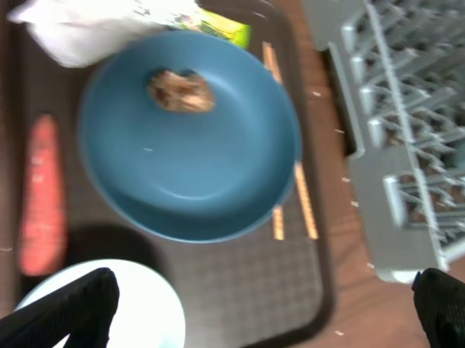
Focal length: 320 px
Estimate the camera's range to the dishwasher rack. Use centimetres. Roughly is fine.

about 52 centimeters

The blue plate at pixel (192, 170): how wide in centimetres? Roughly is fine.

about 20 centimeters

